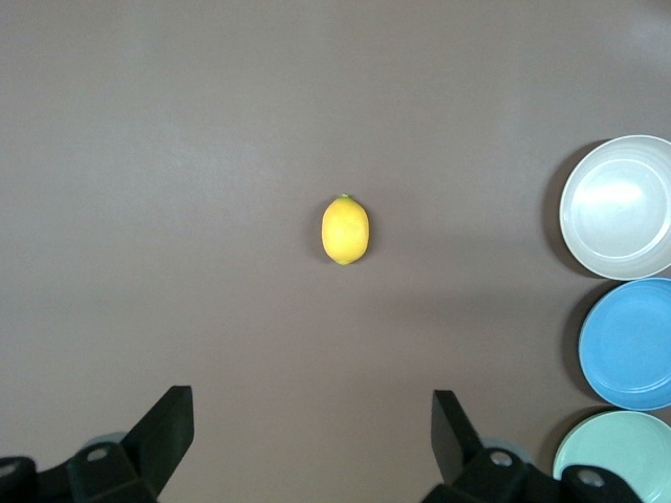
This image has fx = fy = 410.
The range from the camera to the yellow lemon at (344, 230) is 20.3in.
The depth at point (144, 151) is 21.9in.
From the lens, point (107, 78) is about 21.5in away.
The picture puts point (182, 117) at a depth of 21.8in.
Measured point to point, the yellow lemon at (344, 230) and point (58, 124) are 16.5in apart.
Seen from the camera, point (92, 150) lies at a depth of 21.9in.
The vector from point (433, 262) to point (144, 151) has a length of 17.0in.
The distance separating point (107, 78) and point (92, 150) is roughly 3.9in.
